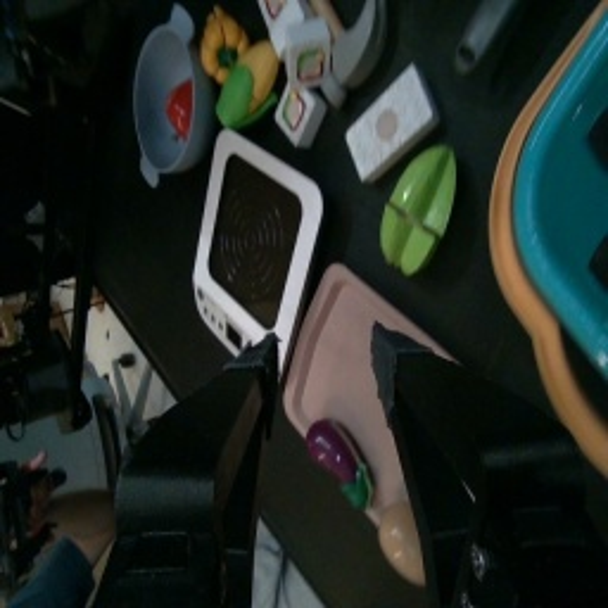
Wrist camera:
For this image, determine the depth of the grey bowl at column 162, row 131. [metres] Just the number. 0.533
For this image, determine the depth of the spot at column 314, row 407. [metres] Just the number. 0.419
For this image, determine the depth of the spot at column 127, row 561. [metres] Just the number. 0.067
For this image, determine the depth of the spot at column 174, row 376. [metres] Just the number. 0.589
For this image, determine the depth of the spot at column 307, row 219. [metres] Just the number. 0.368
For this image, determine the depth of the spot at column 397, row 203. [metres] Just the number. 0.308
